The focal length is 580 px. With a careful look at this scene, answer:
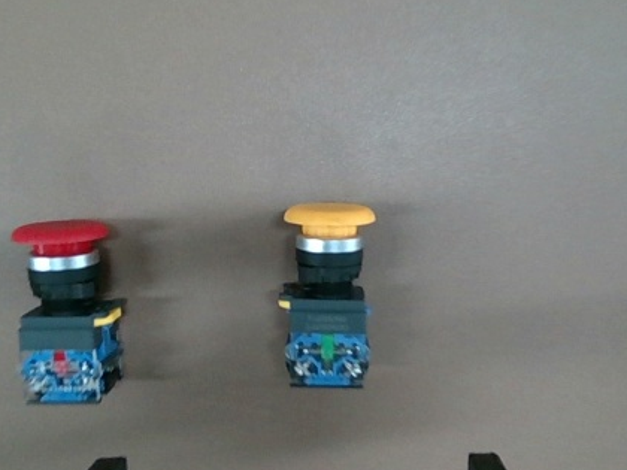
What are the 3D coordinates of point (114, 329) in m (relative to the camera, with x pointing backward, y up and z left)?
(-0.274, -0.044, 0.094)

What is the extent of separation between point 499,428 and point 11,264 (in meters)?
0.249

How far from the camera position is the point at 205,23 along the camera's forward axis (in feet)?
0.864

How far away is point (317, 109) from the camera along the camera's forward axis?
26.6cm

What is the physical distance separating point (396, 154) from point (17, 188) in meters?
0.176

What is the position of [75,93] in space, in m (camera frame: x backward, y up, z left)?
(-0.268, 0.064, 0.108)

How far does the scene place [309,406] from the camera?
281 millimetres

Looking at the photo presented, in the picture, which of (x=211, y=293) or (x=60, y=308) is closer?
(x=60, y=308)

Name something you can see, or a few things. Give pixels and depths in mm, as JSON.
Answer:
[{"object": "yellow button", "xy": [329, 296], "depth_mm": 254}, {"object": "red button", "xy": [66, 312], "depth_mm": 256}]

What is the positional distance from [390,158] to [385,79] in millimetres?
36

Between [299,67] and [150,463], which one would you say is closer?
[299,67]

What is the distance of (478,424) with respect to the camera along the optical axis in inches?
11.00

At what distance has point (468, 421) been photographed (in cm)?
27.9

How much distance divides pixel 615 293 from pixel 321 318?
0.474 ft

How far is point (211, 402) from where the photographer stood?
28.2 centimetres

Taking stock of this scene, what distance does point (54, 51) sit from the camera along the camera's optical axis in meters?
0.266

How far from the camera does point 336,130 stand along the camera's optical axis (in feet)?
0.876
